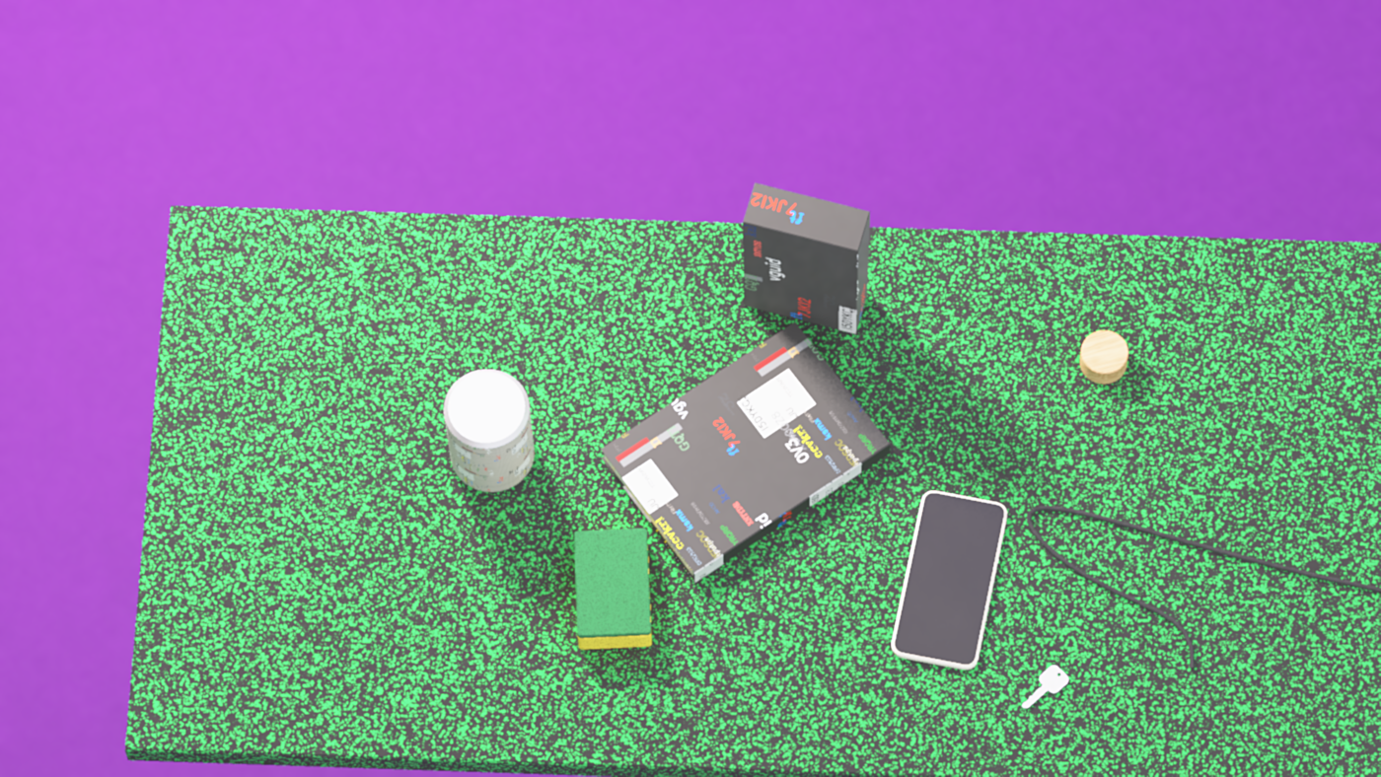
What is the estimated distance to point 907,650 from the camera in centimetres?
484.6

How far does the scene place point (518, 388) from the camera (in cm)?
483.6

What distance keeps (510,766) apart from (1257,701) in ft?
2.125

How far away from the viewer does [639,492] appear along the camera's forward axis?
4891 millimetres

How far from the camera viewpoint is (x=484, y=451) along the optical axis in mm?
4825

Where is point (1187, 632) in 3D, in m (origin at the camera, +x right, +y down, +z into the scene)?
(0.431, 0.212, 4.853)

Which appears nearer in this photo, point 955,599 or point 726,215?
point 955,599

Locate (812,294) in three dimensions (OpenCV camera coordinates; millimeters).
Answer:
(107, -83, 4917)

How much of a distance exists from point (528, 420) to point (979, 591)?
1.378 ft

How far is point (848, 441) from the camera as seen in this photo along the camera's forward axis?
490.7 centimetres

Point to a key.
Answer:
(1049, 684)

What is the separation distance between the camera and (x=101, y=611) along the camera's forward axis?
5.635 meters

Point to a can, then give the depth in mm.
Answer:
(489, 430), 4821 mm

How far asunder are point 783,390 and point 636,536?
7.56 inches

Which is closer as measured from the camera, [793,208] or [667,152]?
[793,208]

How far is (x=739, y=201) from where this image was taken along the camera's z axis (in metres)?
5.800

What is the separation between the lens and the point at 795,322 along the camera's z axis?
16.246 feet

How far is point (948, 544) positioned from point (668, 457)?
0.844 ft

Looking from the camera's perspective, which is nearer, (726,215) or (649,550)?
(649,550)
